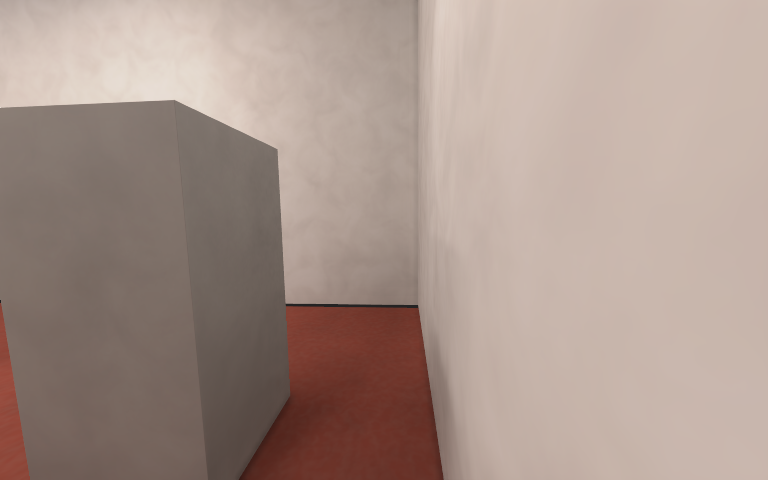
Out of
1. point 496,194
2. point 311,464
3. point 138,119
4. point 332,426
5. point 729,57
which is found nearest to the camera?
point 729,57

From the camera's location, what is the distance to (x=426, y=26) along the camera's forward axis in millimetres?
1893

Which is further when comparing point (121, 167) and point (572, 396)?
point (121, 167)

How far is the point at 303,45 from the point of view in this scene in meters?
3.055

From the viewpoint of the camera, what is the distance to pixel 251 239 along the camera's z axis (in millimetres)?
1276

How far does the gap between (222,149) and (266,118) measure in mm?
2436

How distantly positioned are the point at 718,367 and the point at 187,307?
113.9 centimetres

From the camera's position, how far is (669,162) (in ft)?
0.545

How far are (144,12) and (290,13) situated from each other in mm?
1676

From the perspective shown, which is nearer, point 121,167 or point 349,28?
point 121,167

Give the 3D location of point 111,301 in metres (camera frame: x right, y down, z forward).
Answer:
(-0.912, 0.206, 0.940)

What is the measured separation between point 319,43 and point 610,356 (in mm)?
3698

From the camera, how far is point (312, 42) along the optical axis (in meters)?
3.045

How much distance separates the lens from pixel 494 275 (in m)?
0.490

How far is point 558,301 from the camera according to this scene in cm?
28.7

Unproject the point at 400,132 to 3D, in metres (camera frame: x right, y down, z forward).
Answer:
(0.181, -1.180, 3.081)

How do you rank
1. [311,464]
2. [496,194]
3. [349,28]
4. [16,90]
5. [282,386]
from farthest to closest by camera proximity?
1. [16,90]
2. [349,28]
3. [282,386]
4. [311,464]
5. [496,194]

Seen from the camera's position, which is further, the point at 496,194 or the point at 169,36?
the point at 169,36

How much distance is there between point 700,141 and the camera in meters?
0.149

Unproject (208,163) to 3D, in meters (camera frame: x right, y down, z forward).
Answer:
(-0.624, -0.272, 0.998)

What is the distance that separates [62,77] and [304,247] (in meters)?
3.461

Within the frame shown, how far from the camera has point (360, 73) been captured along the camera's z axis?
304.4cm

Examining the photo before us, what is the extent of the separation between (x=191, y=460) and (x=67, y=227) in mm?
894
